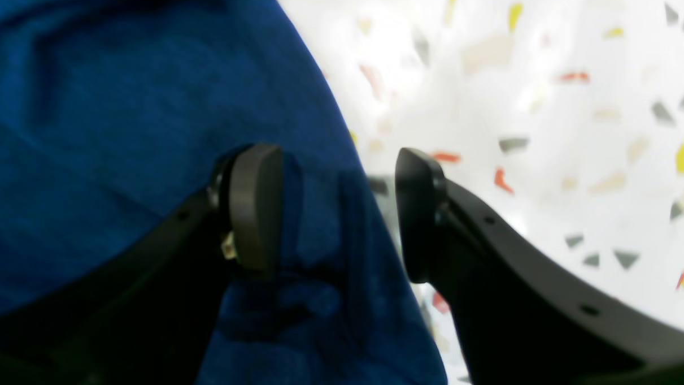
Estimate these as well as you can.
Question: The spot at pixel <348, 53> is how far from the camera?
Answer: Approximately 12.3 cm.

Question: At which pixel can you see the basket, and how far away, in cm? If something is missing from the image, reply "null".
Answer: null

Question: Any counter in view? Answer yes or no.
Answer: yes

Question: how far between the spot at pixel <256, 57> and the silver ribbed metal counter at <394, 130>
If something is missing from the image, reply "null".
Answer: null

